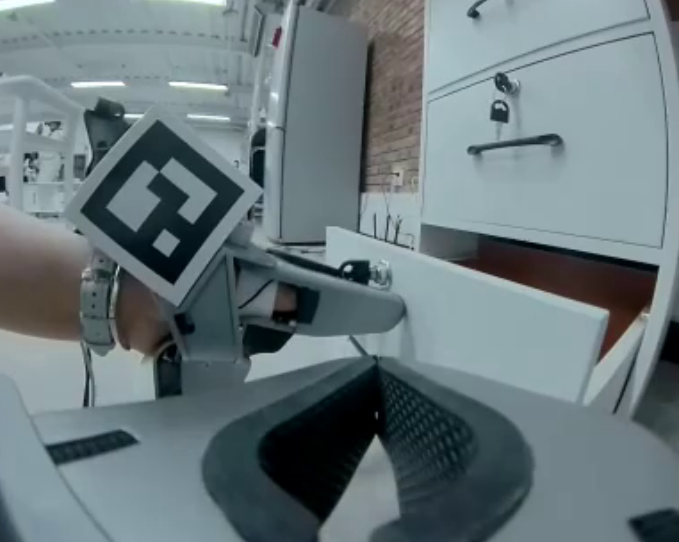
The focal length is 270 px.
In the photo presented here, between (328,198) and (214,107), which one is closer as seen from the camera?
(328,198)

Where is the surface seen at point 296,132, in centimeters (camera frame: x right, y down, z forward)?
(-26.5, -78.1, 141.9)

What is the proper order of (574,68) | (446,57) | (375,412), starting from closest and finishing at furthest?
(375,412) < (574,68) < (446,57)

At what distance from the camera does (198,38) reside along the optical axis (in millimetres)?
3209

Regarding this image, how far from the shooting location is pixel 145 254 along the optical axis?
0.10m

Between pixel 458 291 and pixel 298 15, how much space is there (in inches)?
74.10

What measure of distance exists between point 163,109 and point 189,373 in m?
0.13

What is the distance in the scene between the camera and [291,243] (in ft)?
5.24

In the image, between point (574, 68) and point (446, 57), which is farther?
point (446, 57)

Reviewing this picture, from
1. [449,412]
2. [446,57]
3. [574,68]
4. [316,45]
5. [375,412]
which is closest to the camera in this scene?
[449,412]

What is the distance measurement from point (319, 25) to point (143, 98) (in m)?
5.18

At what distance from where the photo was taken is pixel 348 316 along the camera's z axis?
163 mm

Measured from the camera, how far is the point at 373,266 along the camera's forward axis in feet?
0.71

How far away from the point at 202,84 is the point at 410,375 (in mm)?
5961

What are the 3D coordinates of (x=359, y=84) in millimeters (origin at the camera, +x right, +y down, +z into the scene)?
(95, -1181, 1459)

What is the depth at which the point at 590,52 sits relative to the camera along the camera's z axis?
0.394ft

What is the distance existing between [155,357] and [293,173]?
4.858 feet

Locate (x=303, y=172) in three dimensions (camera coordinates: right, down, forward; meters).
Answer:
(-0.219, -0.569, 1.502)

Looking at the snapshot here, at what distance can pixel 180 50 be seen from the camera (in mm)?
3407

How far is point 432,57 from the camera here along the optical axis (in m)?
0.30

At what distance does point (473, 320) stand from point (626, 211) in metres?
0.16

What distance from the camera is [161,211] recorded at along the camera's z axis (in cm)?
10.3
